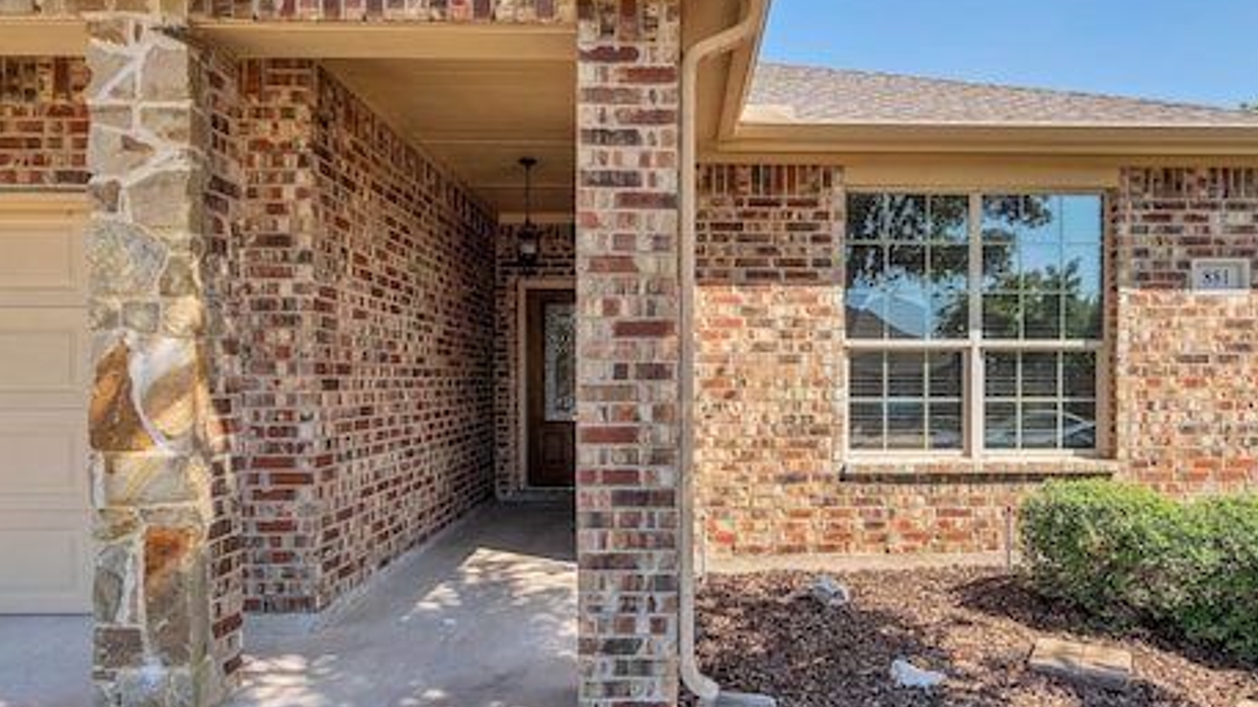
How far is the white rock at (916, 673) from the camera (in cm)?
368.8
